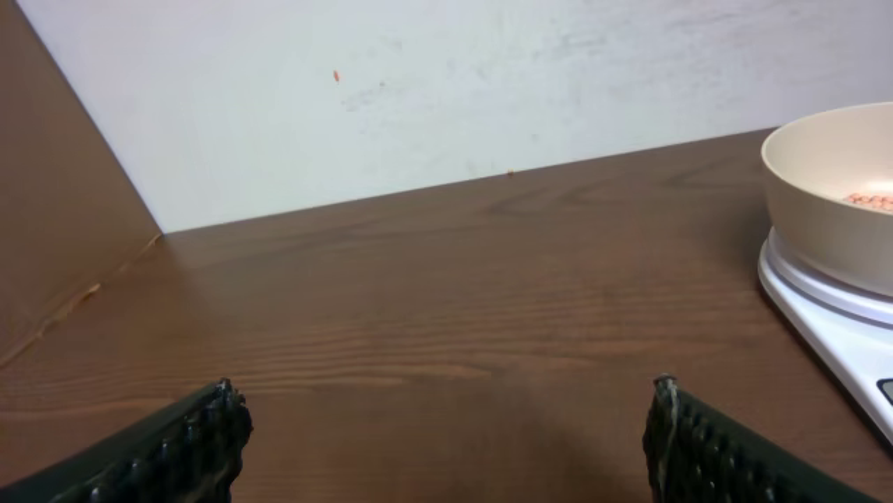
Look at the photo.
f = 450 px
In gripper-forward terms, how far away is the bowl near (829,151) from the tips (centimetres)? 25.7 centimeters
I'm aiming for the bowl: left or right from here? right
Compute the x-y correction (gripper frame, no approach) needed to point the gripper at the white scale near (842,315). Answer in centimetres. right by 23.5 centimeters / down by 7.9 centimeters
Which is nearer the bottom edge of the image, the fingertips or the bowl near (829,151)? the fingertips
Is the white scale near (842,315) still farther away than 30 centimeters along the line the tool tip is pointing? no
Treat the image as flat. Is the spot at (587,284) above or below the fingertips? above
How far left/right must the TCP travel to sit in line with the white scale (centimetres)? right by 23.5 centimeters
